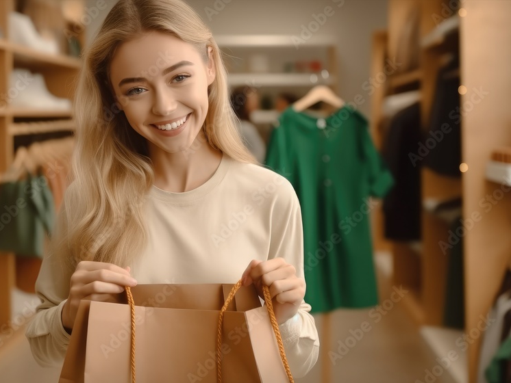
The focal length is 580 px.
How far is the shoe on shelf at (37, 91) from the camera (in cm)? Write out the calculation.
Edge pixels: (7, 96), (71, 103)
True size ≈ 39.8 cm
Apparent size = √((71 - 7)² + (103 - 96)²) = 64 px
Depth = focal length × true size / apparent size = 580 × 39.8 / 64 = 360.7 cm
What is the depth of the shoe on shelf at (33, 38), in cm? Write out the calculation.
Edge pixels: (8, 27), (58, 46)
True size ≈ 31.1 cm
Apparent size = √((58 - 8)² + (46 - 27)²) = 53 px
Depth = focal length × true size / apparent size = 580 × 31.1 / 53 = 340.3 cm
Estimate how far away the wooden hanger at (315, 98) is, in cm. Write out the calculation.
Edge pixels: (292, 105), (344, 101)
True size ≈ 22.9 cm
Apparent size = √((344 - 292)² + (105 - 101)²) = 52 px
Depth = focal length × true size / apparent size = 580 × 22.9 / 52 = 255.4 cm
